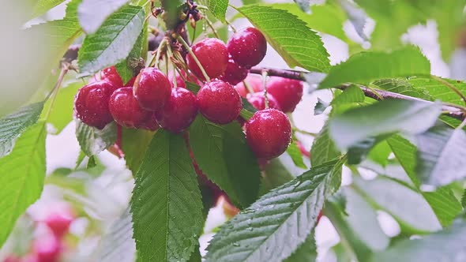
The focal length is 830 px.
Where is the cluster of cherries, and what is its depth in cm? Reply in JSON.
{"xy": [208, 100], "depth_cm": 37.7}
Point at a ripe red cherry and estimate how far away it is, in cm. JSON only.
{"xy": [268, 133], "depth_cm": 38.6}
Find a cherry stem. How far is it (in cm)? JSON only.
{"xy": [193, 58], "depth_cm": 40.4}
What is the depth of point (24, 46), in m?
0.38
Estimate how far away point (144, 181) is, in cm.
38.8
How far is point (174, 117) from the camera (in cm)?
37.5
